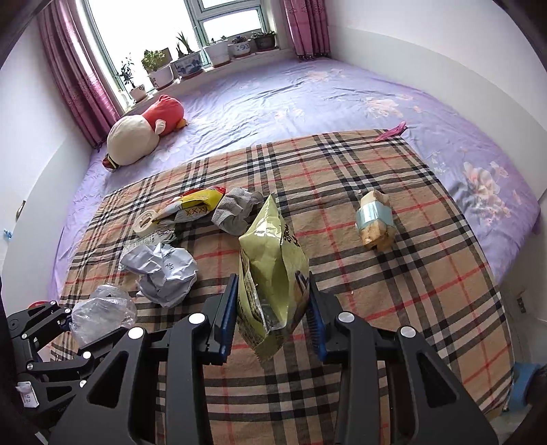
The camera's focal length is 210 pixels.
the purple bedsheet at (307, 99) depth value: 92.3 cm.
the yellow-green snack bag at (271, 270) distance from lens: 8.6 cm.
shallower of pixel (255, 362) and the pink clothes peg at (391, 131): Pixel (255, 362).
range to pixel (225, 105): 106.2 cm.
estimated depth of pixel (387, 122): 69.7 cm.
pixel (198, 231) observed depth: 21.8 cm.
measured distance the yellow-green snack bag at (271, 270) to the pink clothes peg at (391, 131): 30.8 cm.
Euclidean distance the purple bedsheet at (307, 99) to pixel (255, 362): 109.9 cm.
